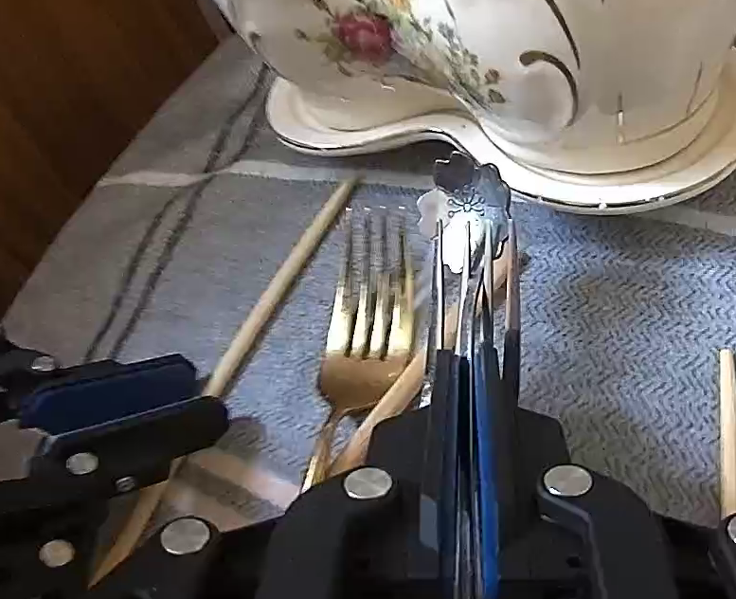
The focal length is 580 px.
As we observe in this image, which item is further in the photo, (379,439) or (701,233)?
(701,233)

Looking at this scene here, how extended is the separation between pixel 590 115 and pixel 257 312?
0.123m

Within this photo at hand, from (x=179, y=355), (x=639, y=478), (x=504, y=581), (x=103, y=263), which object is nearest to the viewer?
(x=504, y=581)

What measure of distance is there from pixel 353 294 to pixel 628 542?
12.7cm

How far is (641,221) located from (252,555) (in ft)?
0.461

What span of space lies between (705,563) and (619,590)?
0.71 inches

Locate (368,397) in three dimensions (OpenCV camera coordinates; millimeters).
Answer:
(0, 27, 159)

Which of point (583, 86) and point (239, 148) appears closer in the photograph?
point (583, 86)

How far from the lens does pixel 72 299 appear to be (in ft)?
0.785

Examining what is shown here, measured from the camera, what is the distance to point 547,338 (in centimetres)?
15.0

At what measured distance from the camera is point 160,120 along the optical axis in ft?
1.001

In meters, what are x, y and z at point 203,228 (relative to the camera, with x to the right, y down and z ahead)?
(-0.068, -0.027, 0.230)

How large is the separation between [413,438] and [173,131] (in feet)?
0.817

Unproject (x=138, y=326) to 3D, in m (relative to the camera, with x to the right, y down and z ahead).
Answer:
(-0.089, 0.012, 0.214)

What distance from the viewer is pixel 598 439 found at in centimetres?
13.0

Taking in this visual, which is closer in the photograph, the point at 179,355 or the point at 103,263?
the point at 179,355

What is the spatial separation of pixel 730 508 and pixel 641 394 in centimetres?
3.7

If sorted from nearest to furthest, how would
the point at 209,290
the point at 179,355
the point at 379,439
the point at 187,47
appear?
the point at 379,439
the point at 179,355
the point at 209,290
the point at 187,47

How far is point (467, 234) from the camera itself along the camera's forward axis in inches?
5.43

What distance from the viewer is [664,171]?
5.31 inches

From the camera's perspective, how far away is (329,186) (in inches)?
8.59

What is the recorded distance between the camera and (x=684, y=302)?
13.9 centimetres

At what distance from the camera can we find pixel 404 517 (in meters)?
0.079
